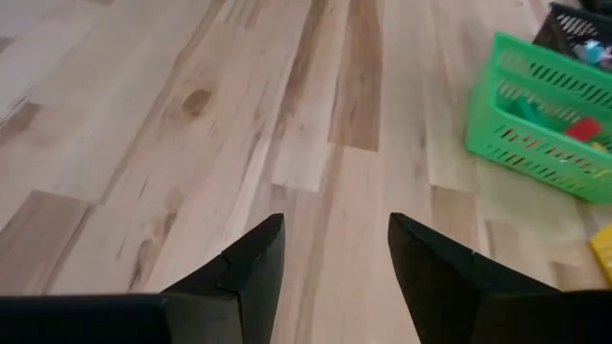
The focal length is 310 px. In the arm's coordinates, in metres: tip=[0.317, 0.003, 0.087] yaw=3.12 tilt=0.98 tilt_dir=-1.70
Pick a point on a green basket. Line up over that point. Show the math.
Green basket: at (528, 72)
Spot straight below the gripper: (305, 294)
Offset right in the picture ~ 0.203 m
Offset up in the picture ~ 0.199 m
Picture right, in the arm's axes = (cos(yaw), sin(yaw)) = (cos(3.12), sin(3.12)) = (-1.000, 0.022)
Picture up, in the arm's axes = (-sin(yaw), cos(yaw)) = (-0.022, -1.000)
Move = offset right * picture right + offset up * picture up = 0.203 * (-1.000, 0.022) + 0.199 * (-0.022, -1.000) = (-0.207, -0.195) m
Goal = tip + move = (0.317, 0.003) + (-0.207, -0.195) = (0.110, -0.192) m
Length of the move = sqrt((-0.207)**2 + (-0.195)**2) = 0.284 m
Lined up before moving (within 0.02 m)? 0.284 >= 0.02, so no
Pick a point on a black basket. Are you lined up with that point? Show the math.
Black basket: at (572, 25)
Spot straight below the gripper: (305, 294)
Offset right in the picture ~ 0.300 m
Offset up in the picture ~ 0.301 m
Picture right, in the arm's axes = (cos(yaw), sin(yaw)) = (cos(3.12), sin(3.12)) = (-1.000, 0.022)
Picture up, in the arm's axes = (-sin(yaw), cos(yaw)) = (-0.022, -1.000)
Move = offset right * picture right + offset up * picture up = 0.300 * (-1.000, 0.022) + 0.301 * (-0.022, -1.000) = (-0.307, -0.294) m
Goal = tip + move = (0.317, 0.003) + (-0.307, -0.294) = (0.010, -0.291) m
Length of the move = sqrt((-0.307)**2 + (-0.294)**2) = 0.425 m
Lined up (within 0.02 m)? 0.425 >= 0.02, so no
